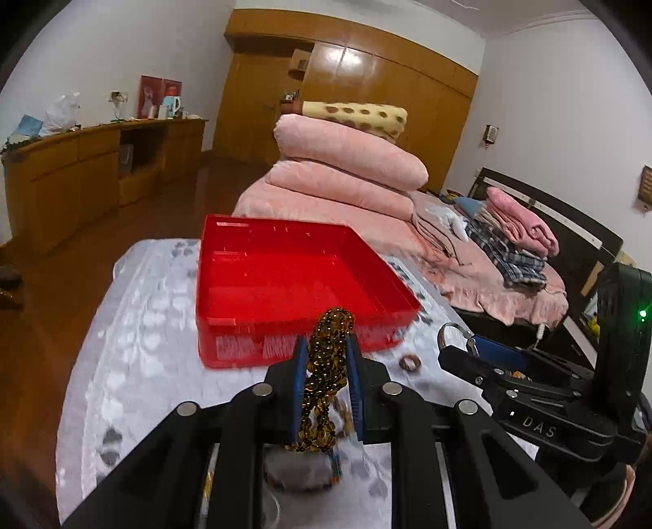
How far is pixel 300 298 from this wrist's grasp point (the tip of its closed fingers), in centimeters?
22.3

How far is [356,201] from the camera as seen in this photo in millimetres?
981

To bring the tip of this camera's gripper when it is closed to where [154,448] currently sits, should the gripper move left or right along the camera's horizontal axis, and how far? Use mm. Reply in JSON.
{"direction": "left", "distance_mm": 45}

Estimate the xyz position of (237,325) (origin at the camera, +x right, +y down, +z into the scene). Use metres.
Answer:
(-0.072, 0.039, 0.192)

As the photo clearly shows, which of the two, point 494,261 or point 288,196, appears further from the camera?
point 494,261

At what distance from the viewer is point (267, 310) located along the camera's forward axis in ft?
1.02

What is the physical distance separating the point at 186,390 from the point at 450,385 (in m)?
0.30

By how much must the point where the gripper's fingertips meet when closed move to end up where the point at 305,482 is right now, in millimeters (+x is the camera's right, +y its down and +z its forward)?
(-17, 129, 19)

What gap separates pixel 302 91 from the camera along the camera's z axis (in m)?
2.57

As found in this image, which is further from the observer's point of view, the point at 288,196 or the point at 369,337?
the point at 288,196

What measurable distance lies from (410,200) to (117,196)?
1838mm

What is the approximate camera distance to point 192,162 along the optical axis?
2231 millimetres

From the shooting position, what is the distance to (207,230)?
1.071 ft

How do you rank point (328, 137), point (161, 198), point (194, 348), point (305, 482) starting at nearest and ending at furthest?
point (305, 482) → point (194, 348) → point (328, 137) → point (161, 198)

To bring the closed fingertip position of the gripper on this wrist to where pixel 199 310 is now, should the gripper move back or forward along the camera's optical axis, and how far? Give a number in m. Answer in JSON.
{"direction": "forward", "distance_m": 0.059}

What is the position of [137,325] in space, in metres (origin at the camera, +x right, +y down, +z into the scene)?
(-0.212, 0.055, 0.219)

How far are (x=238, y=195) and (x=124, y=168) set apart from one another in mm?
1084

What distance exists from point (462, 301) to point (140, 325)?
1.07 m

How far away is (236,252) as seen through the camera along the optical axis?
0.40 metres

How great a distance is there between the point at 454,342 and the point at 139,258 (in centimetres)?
51.5

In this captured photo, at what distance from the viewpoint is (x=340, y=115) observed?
849 mm

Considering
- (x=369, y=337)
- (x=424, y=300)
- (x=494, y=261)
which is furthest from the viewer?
(x=494, y=261)

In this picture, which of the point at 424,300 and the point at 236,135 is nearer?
the point at 424,300

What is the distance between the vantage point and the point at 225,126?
10.316ft

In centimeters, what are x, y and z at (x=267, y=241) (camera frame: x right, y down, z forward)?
(-9.7, -5.9, 40.9)

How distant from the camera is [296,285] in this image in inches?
14.80

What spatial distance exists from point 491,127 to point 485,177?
669mm
